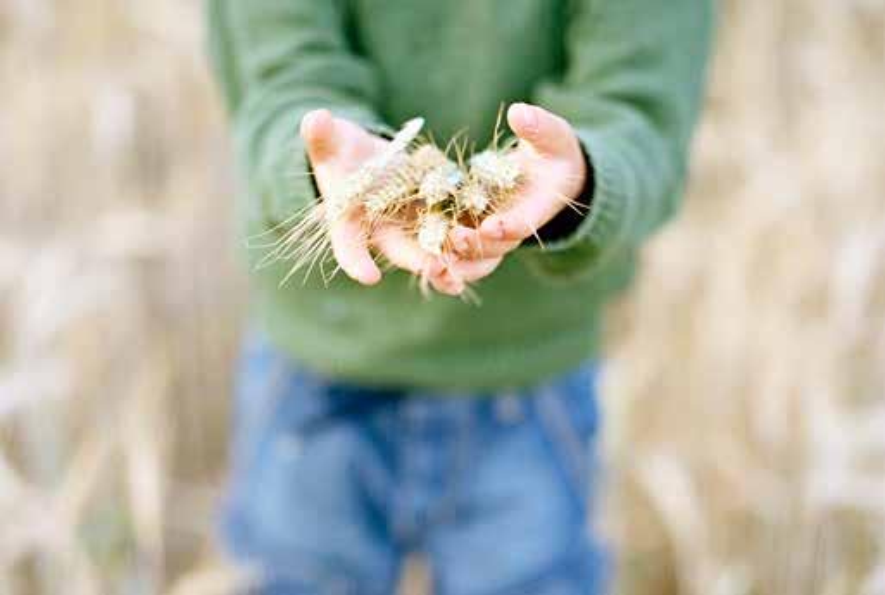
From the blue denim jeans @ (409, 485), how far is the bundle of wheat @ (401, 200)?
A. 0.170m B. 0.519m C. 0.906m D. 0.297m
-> B.
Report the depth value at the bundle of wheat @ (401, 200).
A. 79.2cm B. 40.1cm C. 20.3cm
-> A.
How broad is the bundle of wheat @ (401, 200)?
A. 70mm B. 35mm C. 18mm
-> A.
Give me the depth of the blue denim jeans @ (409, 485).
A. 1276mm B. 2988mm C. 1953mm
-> A.
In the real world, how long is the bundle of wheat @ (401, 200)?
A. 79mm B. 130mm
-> B.
